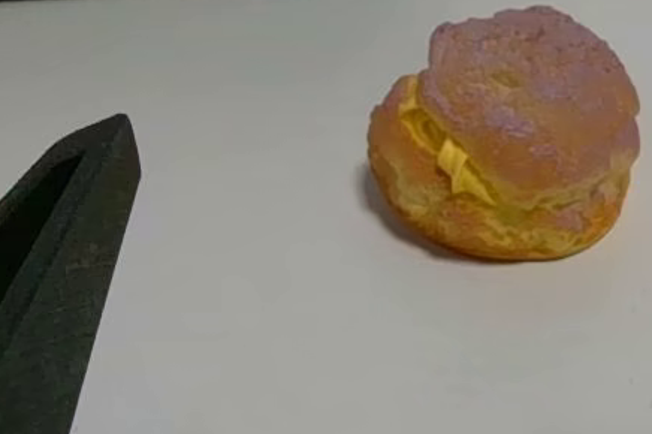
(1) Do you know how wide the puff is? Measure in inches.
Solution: 3.0
